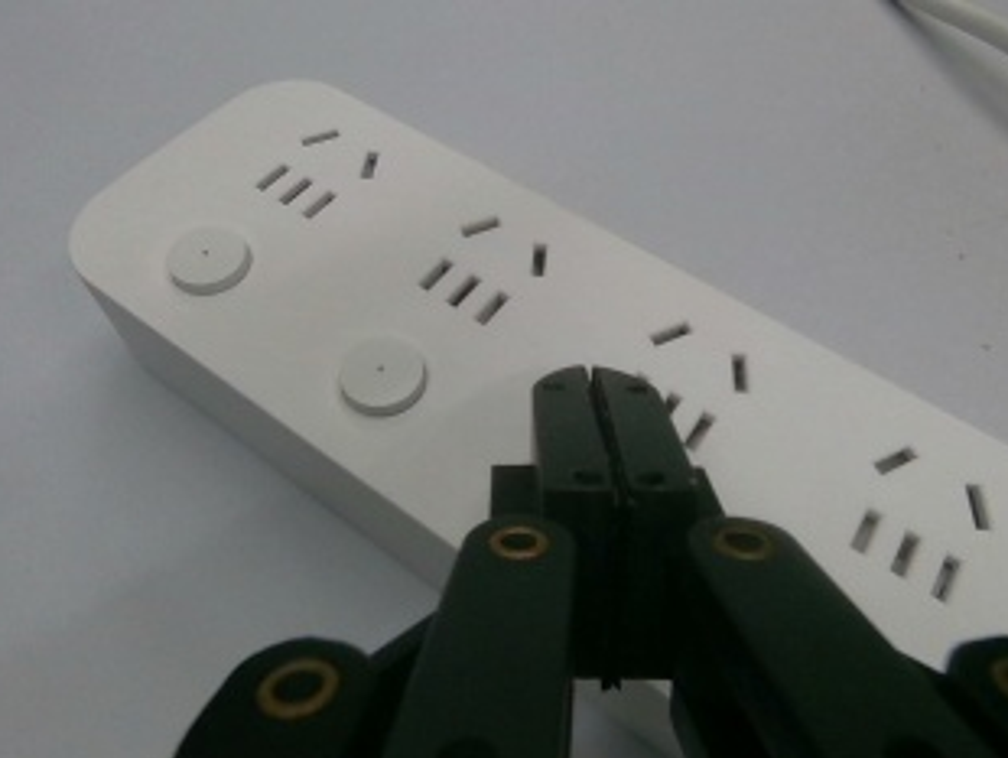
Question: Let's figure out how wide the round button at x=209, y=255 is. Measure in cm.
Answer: I'd estimate 1.5 cm.

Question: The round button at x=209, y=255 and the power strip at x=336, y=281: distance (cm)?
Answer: ~2.4 cm

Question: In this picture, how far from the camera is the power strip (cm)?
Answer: Its depth is about 12.9 cm.

